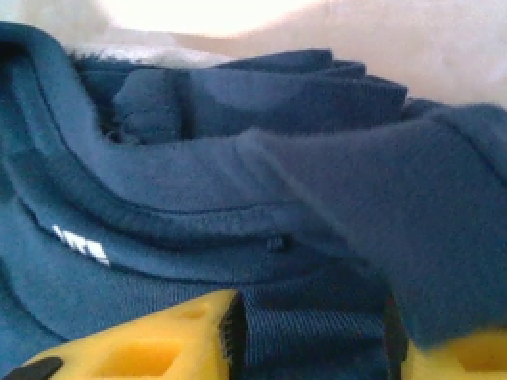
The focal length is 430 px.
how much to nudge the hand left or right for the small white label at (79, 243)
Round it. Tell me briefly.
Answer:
6 centimetres left, roughly.
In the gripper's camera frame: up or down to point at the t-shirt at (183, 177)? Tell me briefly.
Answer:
Up in the wrist-cam view.
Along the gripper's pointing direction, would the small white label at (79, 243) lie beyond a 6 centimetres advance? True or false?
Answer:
false
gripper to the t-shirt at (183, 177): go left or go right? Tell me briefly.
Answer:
Pretty sure it's left.
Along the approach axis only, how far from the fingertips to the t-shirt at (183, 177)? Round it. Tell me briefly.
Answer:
Looks like 3 centimetres.
